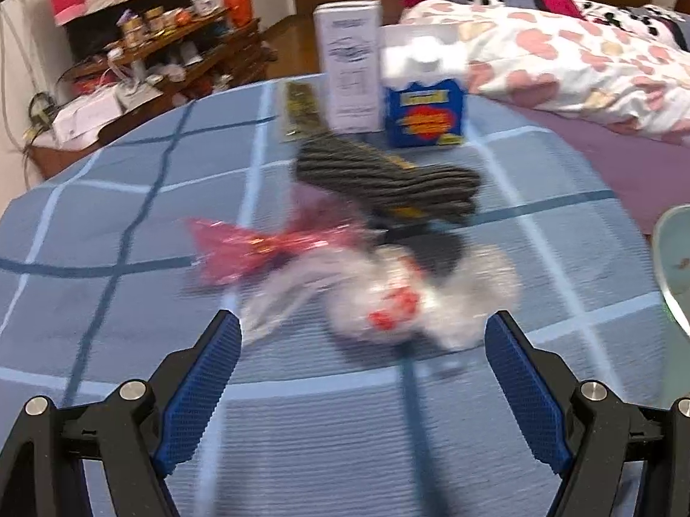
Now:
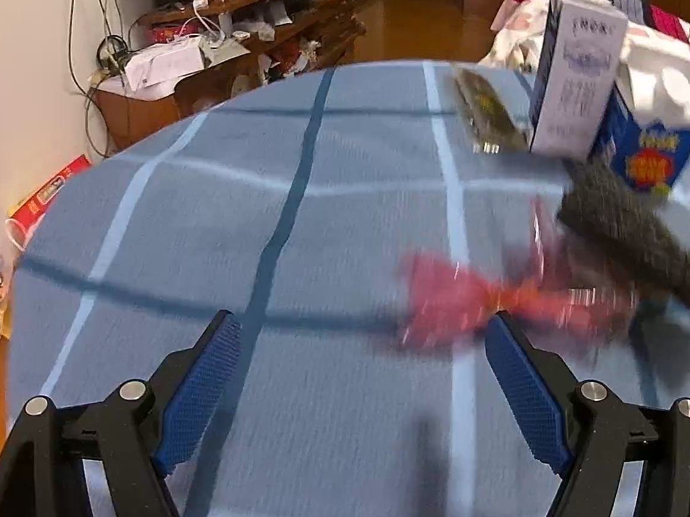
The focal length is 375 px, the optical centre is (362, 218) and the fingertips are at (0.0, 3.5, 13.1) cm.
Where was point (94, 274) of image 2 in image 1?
[28, 260]
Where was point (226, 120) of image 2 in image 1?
[115, 151]
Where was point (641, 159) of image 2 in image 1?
[415, 117]
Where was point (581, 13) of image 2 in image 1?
[333, 16]
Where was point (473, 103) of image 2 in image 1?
[288, 106]
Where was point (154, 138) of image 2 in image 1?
[65, 171]
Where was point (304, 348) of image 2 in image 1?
[146, 281]
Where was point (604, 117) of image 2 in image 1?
[380, 91]
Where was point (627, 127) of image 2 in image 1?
[390, 94]
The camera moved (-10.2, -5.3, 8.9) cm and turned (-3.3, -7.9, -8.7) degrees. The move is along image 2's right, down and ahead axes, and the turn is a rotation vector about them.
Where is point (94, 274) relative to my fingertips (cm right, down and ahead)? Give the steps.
Same point in image 1: (28, 260)
Lens distortion: too large to triangulate
Estimated depth ≈ 18.1 cm
Right of the camera ≈ -16.2 cm
Down from the camera ≈ 3.4 cm
From the fingertips = (right, down, depth) - fingertips = (-16.2, 3.4, 18.1) - (0.0, 3.5, 13.1) = (-16.2, -0.1, 5.0) cm
Between the fingers? no
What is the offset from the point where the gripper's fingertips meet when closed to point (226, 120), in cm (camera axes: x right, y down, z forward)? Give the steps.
Same point in image 1: (115, 151)
Lens distortion: too large to triangulate
Estimated depth ≈ 30.8 cm
Right of the camera ≈ -12.1 cm
Down from the camera ≈ -8.7 cm
From the fingertips = (right, down, depth) - fingertips = (-12.1, -8.7, 30.8) - (0.0, 3.5, 13.1) = (-12.1, -12.2, 17.7) cm
Between the fingers? no
